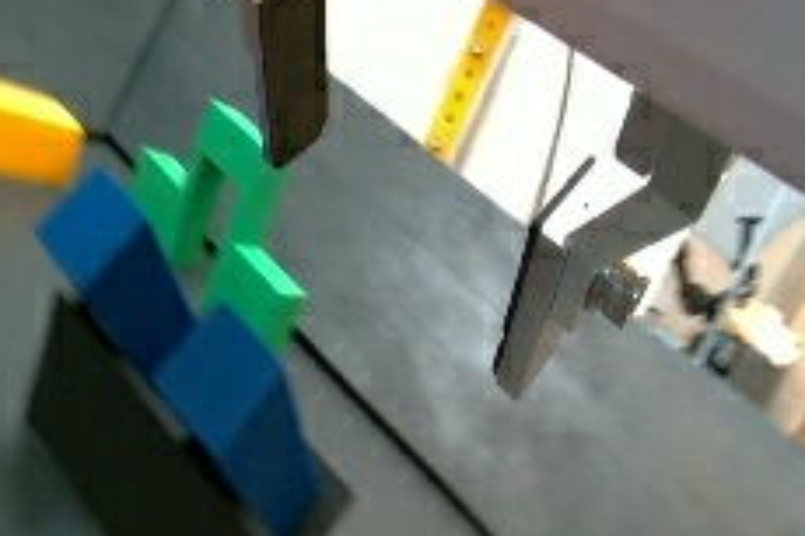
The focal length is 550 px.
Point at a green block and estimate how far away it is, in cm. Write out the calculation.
Location: (246, 278)
Endpoints: (216, 268), (296, 317)
Apparent span = sqrt((296 - 216)^2 + (317 - 268)^2) = 94 px
Physical span: about 6.4 cm
Depth = focal length * physical span / apparent span = 550 * 6.4 / 94 = 37.4 cm
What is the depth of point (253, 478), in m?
0.19
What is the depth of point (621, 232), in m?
0.09
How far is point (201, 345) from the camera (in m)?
0.17
